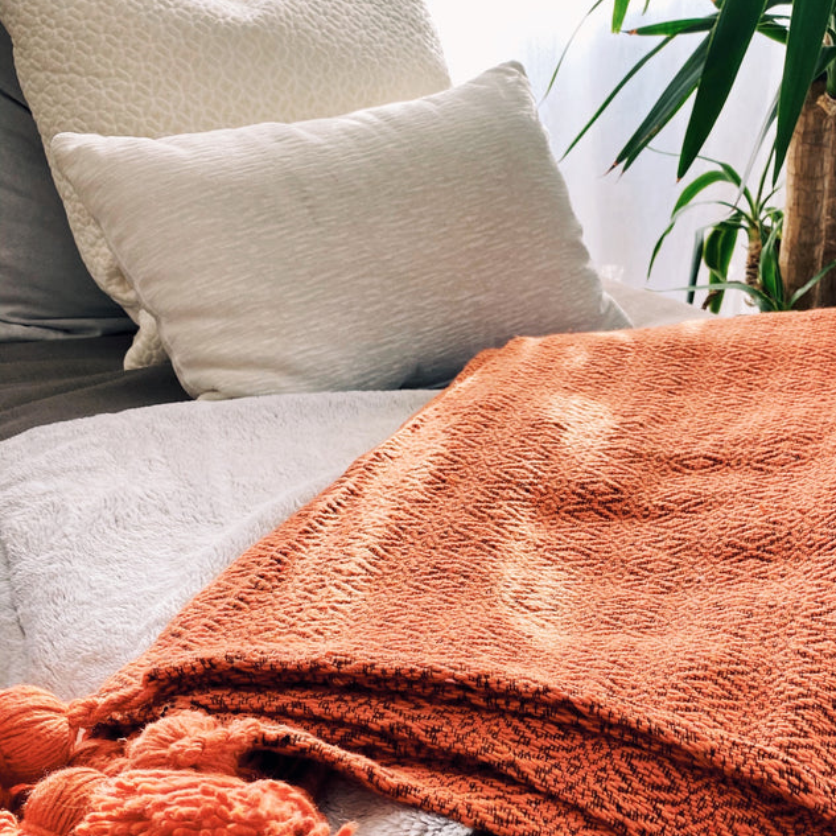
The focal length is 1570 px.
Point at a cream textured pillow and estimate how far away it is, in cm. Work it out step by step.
Position in the image: (348, 241)
Edges: (110, 244), (580, 235)
Apparent size = √((580 - 110)² + (244 - 235)²) = 470 px
Real size ≈ 46.4 cm
Distance = focal length · real size / apparent size = 1570 · 46.4 / 470 = 155.0 cm
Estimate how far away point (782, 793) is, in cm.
90.2
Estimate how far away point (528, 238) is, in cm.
161.6
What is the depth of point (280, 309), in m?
1.525
